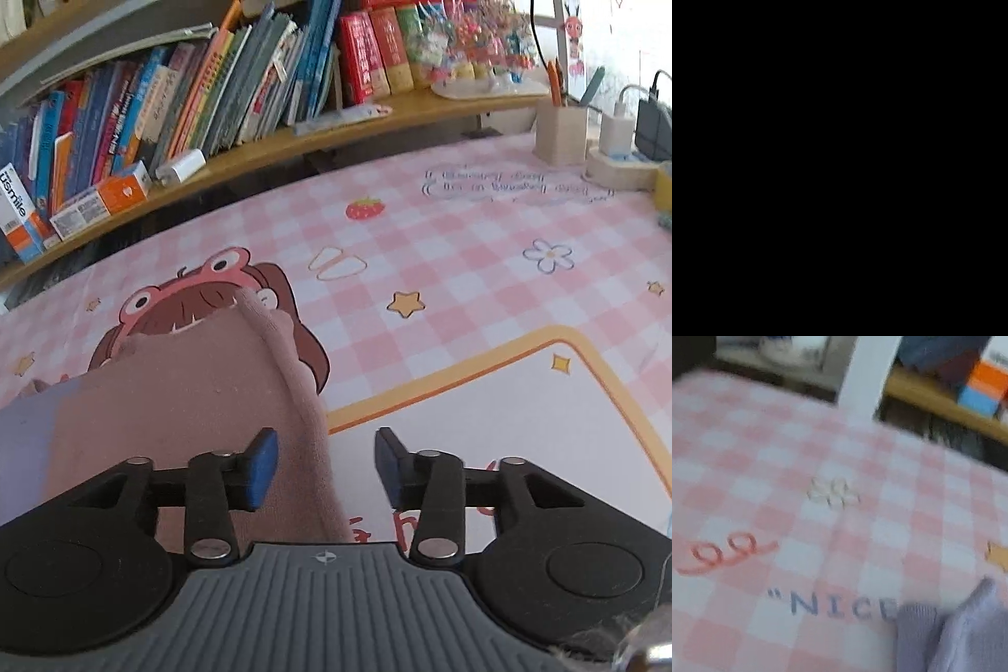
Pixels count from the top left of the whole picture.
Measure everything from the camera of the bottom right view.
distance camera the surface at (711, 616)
The surface at (711, 616) lies at roughly 8.3 inches from the camera.
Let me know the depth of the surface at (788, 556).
As far as I can tell, the surface at (788, 556) is 10.2 inches from the camera.
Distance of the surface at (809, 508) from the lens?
In camera coordinates, the surface at (809, 508) has a depth of 11.9 inches.
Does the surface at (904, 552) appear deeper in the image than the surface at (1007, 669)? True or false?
True
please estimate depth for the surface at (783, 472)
The surface at (783, 472) appears at a camera distance of 13.0 inches.
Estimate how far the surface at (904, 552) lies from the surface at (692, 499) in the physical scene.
The surface at (692, 499) and the surface at (904, 552) sit about 5.8 inches from each other.
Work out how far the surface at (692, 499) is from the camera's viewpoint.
In this image, the depth of the surface at (692, 499) is roughly 11.0 inches.
